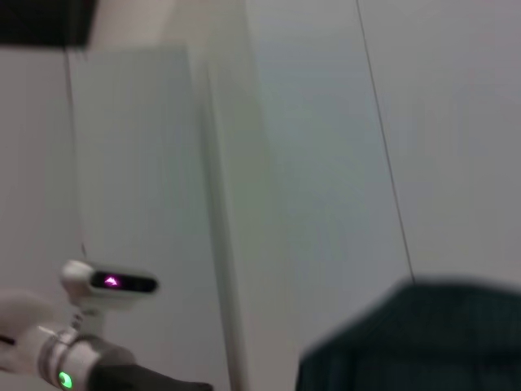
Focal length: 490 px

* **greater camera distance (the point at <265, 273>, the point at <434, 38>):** the point at <265, 273>
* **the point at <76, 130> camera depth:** 141.3 centimeters
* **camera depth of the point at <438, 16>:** 67.2 centimeters
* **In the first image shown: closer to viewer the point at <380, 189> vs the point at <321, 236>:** the point at <380, 189>
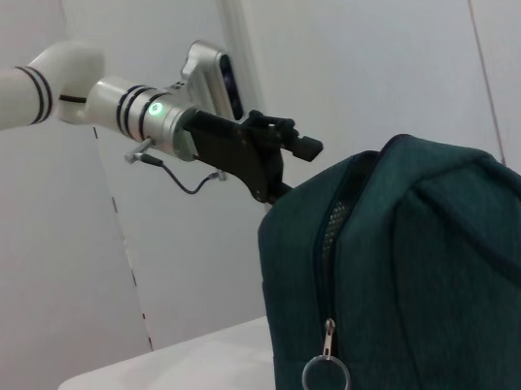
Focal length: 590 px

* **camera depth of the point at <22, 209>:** 139.8 centimeters
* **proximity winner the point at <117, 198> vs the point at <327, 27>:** the point at <327, 27>
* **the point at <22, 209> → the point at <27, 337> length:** 30.6 centimeters
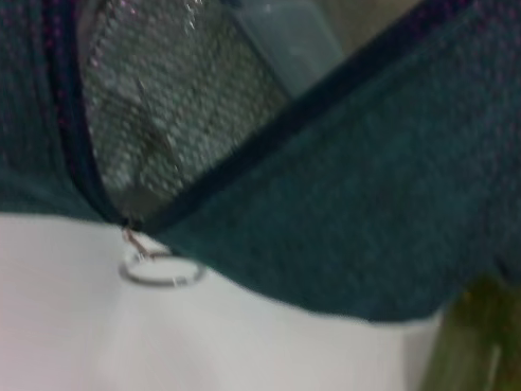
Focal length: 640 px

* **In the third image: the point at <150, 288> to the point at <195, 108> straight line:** 10.1 centimeters
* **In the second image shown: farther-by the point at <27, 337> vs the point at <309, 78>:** 29.1 centimeters
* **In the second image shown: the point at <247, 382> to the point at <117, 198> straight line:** 90.7 centimeters
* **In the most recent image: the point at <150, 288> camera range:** 34.4 centimeters
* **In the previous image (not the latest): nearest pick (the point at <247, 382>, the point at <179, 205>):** the point at <247, 382>
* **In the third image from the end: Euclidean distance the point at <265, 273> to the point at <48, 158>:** 69.6 centimeters
